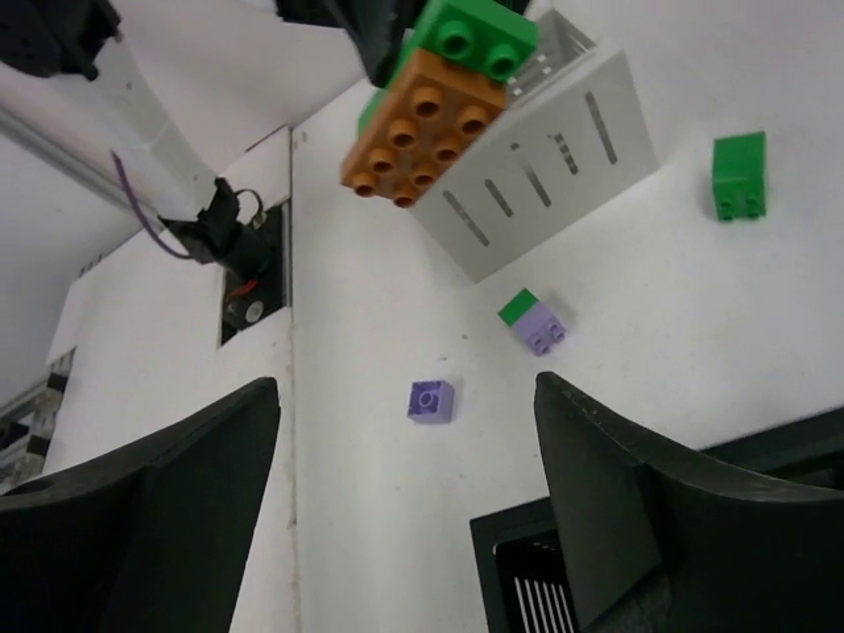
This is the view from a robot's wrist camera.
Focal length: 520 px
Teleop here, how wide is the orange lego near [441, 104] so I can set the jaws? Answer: The orange lego near [441, 104] is roughly 30 mm across.
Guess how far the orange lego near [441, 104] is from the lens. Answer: The depth of the orange lego near [441, 104] is 149 mm.
